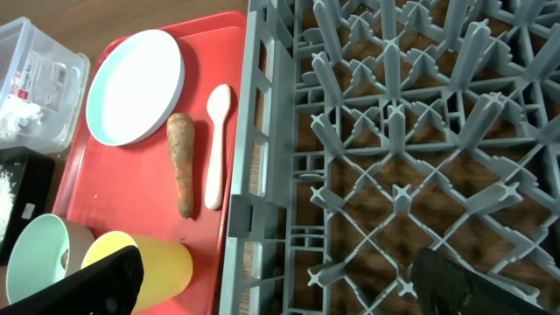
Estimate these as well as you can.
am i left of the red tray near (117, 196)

nope

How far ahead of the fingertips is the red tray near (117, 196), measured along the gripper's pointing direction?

approximately 10.1 in

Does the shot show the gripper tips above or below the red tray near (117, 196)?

below

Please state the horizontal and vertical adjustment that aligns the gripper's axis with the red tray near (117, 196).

left: 8.7 in, down: 5.5 in

